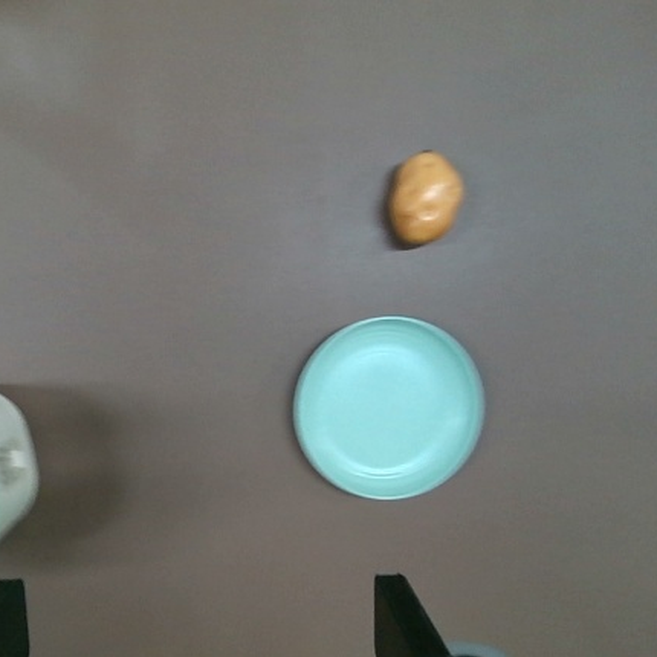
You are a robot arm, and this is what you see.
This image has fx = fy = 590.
One statement says the potato is right of the image centre; another says it is left. Which should be rejected, the first or the second?

the second

To tow the potato closer to the centre of the photo, which side of it should the rope be tied to, right or left?

left

